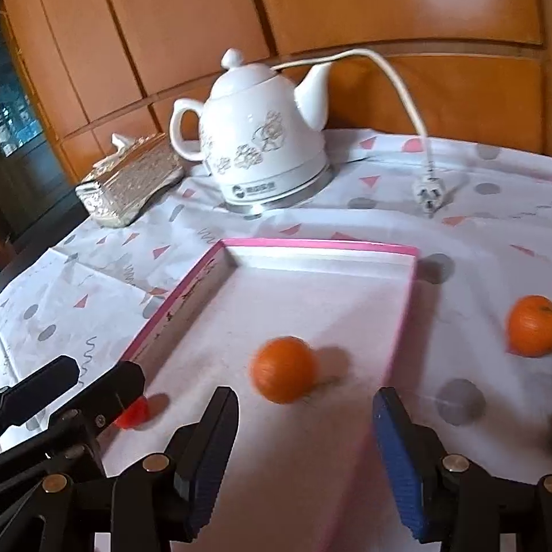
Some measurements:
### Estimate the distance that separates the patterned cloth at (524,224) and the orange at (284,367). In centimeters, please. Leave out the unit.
25.2

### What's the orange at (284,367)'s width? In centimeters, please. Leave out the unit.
3.9

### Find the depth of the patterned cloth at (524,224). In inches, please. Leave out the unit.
10.8

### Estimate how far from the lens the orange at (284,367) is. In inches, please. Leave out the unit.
7.6

